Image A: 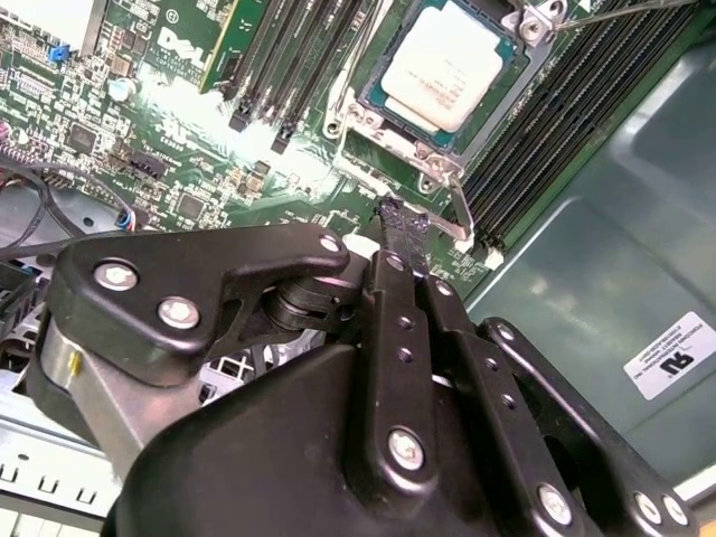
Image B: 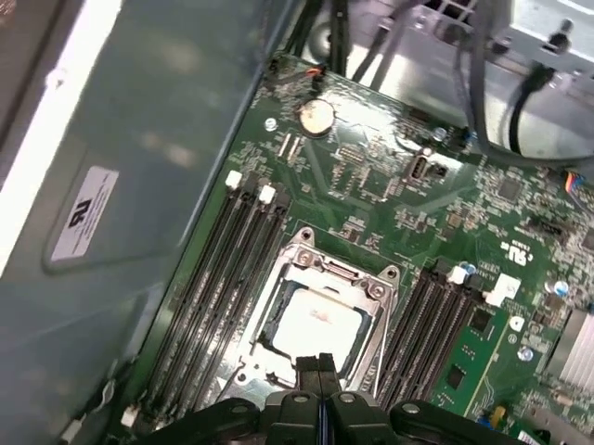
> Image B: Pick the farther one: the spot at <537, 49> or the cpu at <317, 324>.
the cpu at <317, 324>
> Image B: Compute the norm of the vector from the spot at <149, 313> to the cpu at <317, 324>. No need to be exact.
10 cm
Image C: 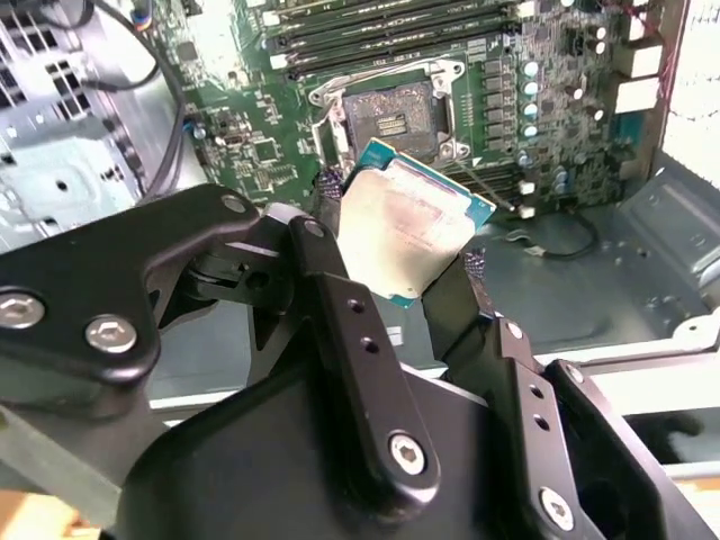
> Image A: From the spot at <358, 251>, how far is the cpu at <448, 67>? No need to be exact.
11 cm
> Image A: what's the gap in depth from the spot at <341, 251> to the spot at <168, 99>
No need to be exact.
9 cm
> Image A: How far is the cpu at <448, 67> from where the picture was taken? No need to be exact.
19 cm
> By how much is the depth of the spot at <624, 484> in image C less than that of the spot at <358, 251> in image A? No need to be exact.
5 cm
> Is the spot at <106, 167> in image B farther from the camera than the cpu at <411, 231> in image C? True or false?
false
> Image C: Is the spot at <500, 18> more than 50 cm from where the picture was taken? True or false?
false
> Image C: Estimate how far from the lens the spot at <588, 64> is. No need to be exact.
28 cm
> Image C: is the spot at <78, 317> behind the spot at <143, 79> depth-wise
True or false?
false
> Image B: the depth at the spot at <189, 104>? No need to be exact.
15 cm
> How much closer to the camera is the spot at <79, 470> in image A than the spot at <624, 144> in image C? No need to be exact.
9 cm
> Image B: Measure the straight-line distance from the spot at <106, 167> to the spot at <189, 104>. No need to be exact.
5 cm
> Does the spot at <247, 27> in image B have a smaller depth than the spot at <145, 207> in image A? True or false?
true
